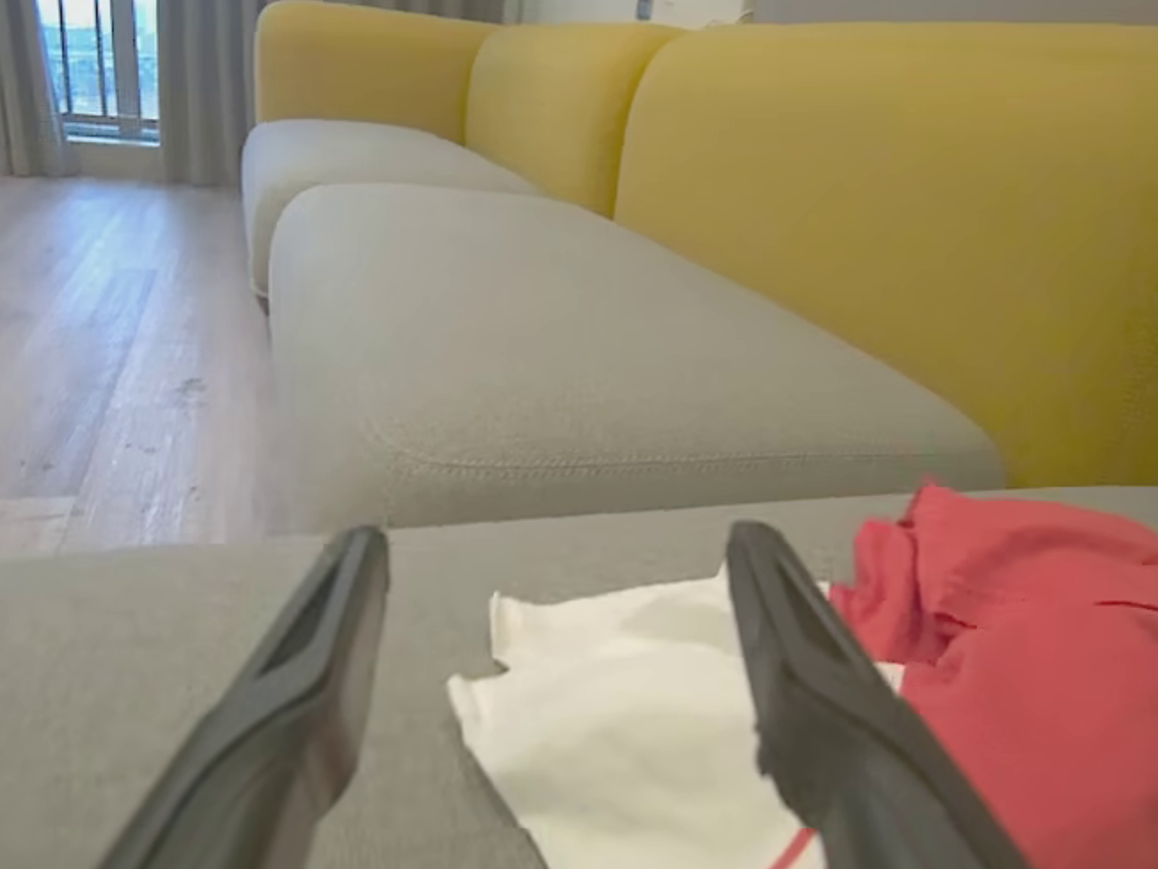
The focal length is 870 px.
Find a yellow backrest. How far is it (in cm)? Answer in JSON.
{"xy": [1091, 215], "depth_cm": 70.2}
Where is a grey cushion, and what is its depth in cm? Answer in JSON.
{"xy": [530, 370], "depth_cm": 65.5}
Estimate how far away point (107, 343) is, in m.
1.614
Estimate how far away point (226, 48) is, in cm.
312.3
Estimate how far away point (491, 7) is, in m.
3.336
